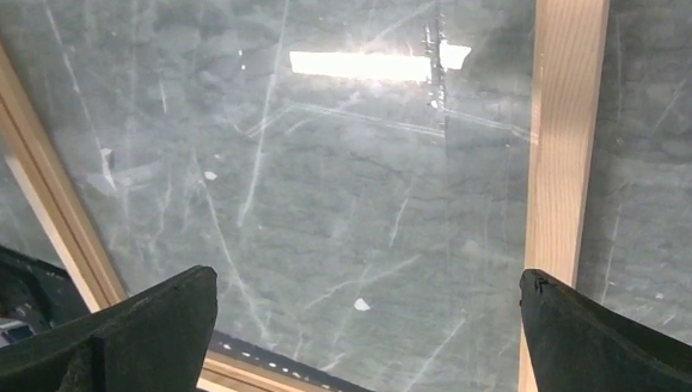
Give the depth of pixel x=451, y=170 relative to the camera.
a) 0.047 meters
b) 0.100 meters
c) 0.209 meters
c
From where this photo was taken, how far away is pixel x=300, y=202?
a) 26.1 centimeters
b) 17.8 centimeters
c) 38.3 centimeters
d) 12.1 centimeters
a
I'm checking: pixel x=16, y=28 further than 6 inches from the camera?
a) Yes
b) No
a
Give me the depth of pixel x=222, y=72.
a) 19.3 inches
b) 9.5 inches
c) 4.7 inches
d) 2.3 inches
b
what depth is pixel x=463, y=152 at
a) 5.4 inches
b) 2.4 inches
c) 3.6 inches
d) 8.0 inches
d
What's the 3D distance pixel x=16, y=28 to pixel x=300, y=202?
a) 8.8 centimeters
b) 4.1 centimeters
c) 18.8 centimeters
c
